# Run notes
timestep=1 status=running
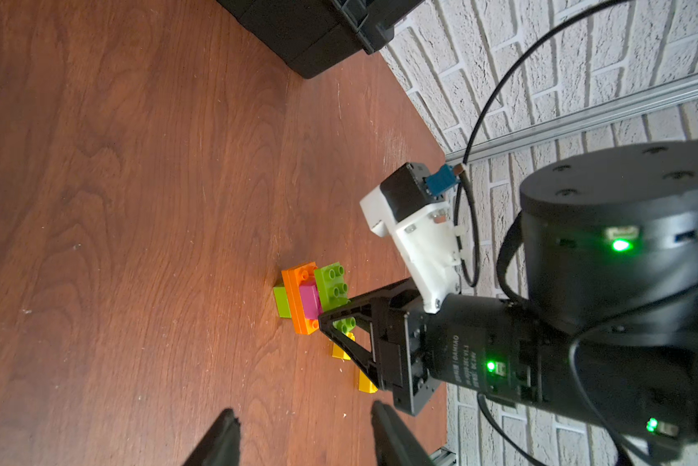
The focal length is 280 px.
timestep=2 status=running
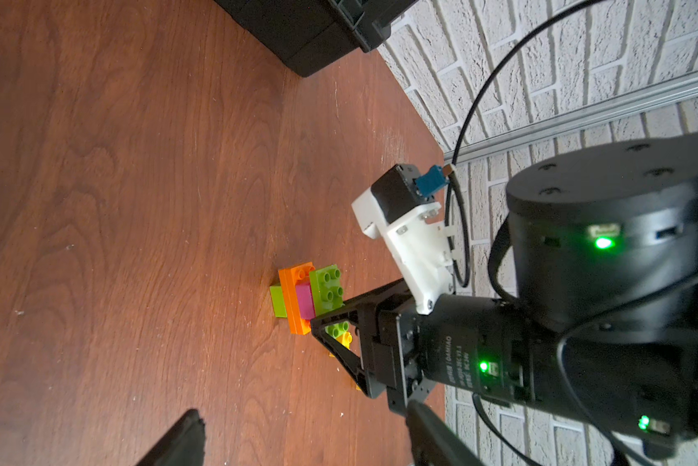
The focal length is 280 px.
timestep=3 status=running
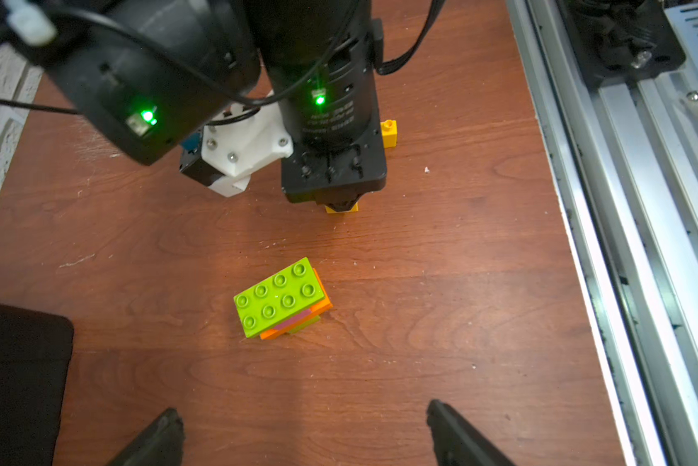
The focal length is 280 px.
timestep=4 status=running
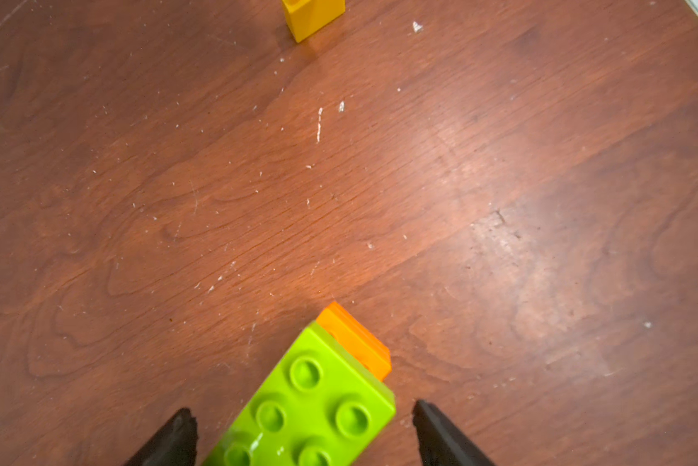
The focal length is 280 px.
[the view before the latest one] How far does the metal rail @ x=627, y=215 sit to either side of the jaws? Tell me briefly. Probably 264 mm right.
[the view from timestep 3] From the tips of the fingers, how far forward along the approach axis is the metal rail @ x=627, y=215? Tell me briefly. 158 mm.
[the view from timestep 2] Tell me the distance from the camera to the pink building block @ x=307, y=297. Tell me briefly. Its depth is about 270 mm.
